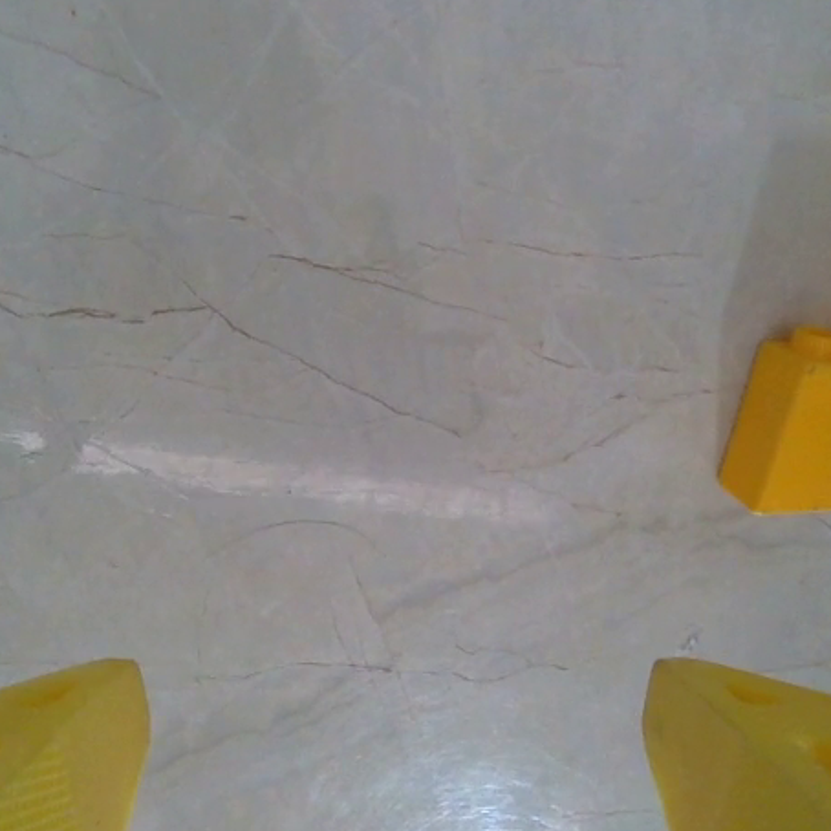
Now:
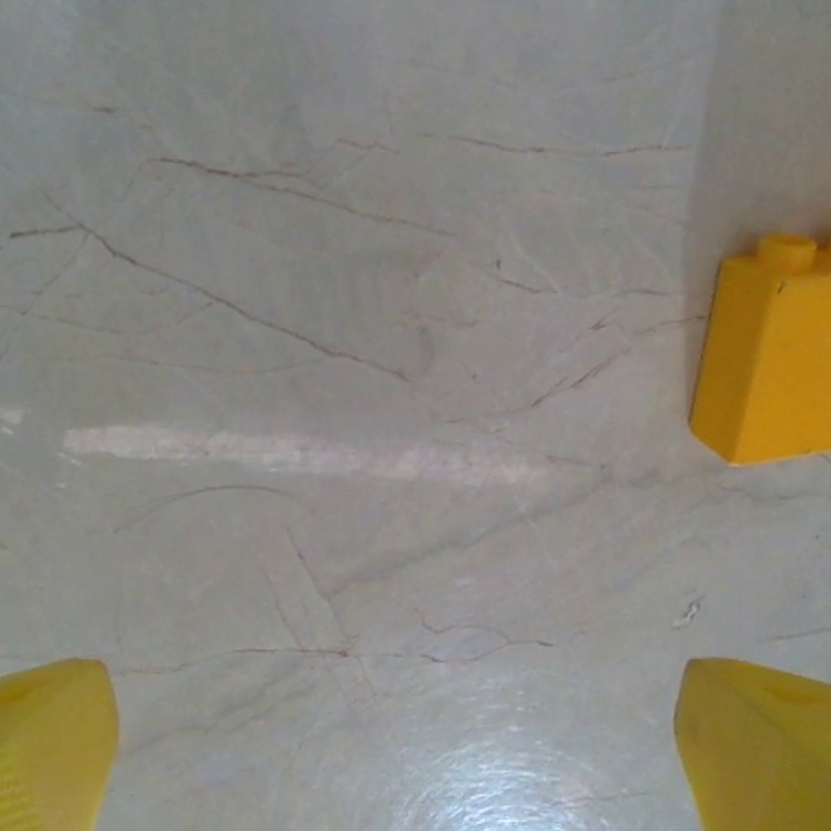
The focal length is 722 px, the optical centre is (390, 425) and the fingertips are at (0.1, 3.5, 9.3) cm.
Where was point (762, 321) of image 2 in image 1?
[793, 394]
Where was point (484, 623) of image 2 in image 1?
[509, 647]
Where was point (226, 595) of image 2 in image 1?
[292, 614]
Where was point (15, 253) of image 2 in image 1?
[155, 326]
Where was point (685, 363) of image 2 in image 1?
[692, 429]
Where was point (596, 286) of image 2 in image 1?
[620, 363]
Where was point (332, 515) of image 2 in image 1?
[388, 548]
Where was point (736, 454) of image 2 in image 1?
[760, 504]
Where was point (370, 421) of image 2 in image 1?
[426, 470]
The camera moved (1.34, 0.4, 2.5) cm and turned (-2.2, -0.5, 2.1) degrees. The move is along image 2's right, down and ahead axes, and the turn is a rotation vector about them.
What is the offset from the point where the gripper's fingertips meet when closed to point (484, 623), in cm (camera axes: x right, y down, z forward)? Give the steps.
Same point in image 1: (509, 647)
Lens distortion: small
With the camera's turn undone = (509, 647) rotated by (2.2, 0.5, -2.1) degrees = (522, 613)
Disparity in x = 522 - 484 = 38 px
Pixels from centre = 522 - 390 = 132 px
Depth = (focal length · move right - pixels from centre · move ahead) / disparity = (722 · 1.34 - 132 · 2.5) / 38 = (967.48 - 330) / 38 = 637.48 / 38 = 16.8 cm
Right of the camera = (x - centre x) · depth / focal length = (484 - 390) · 16.8 / 722 = 2.2 cm
Down from the camera = (y - centre y) · depth / focal length = (623 - 425) · 16.8 / 722 = 4.6 cm
Offset = (right, down, depth) - fingertips = (2.2, 4.6, 16.8) - (0.1, 3.5, 9.3) = (2.1, 1.1, 7.5) cm
Between the fingers? no
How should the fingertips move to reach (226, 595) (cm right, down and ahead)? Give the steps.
Same point in image 1: (292, 614)
Lens distortion: small
With the camera's turn undone = (292, 614) rotated by (2.2, 0.5, -2.1) degrees = (306, 588)
Disparity in x = 306 - 226 = 80 px
Pixels from centre = 306 - 390 = -84 px
Depth = (focal length · move right - pixels from centre · move ahead) / disparity = (722 · 1.34 - (-84) · 2.5) / 80 = (967.48 - (-210)) / 80 = 1177.48 / 80 = 14.7 cm
Right of the camera = (x - centre x) · depth / focal length = (226 - 390) · 14.7 / 722 = -3.3 cm
Down from the camera = (y - centre y) · depth / focal length = (595 - 425) · 14.7 / 722 = 3.5 cm
Offset = (right, down, depth) - fingertips = (-3.3, 3.5, 14.7) - (0.1, 3.5, 9.3) = (-3.4, 0.0, 5.4) cm
Between the fingers? no
